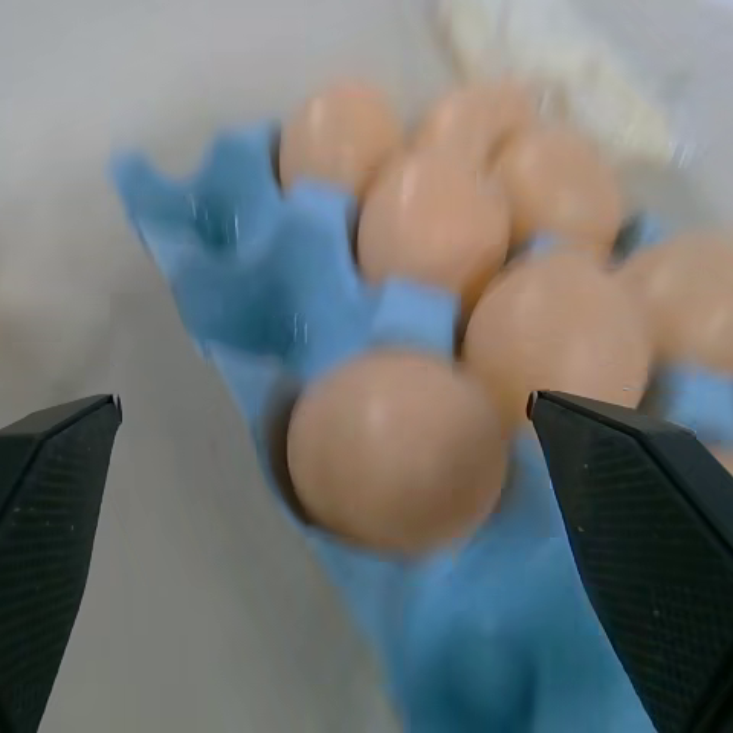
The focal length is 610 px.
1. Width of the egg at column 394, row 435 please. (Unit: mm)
40 mm
